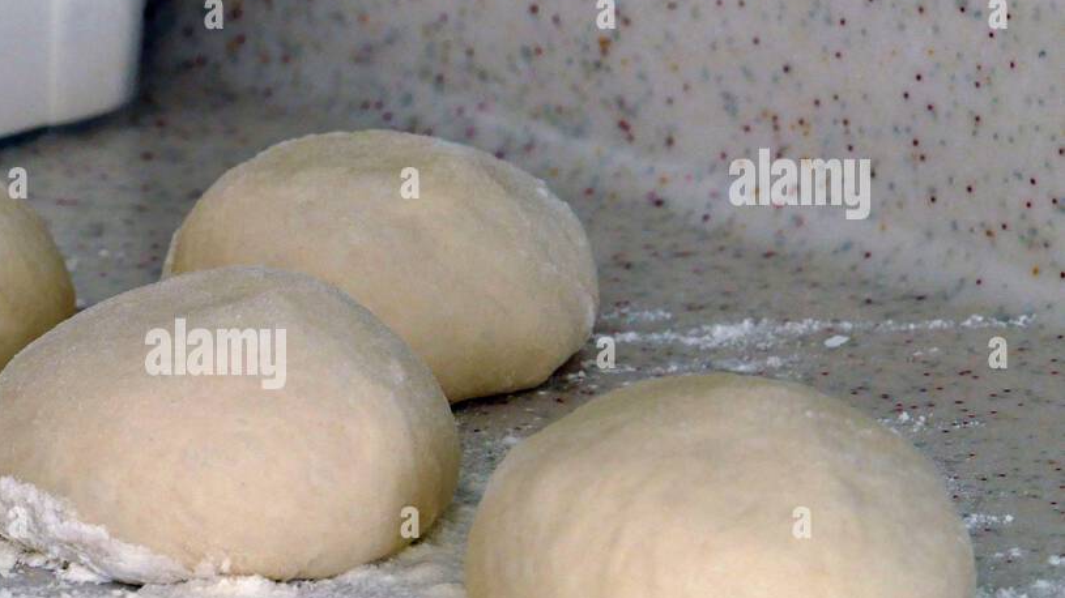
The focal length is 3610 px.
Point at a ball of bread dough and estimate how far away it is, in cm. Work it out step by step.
Location: (720, 547)
Endpoints: (471, 532), (970, 568)
Span in pixels = √((970 - 471)² + (568 - 532)²) = 500 px
Real span ≈ 10.3 cm
Depth = focal length × real span / span in pixels = 3610 × 10.3 / 500 = 74.4 cm
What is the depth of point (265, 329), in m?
0.810
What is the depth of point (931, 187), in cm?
97.1
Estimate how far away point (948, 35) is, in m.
0.949
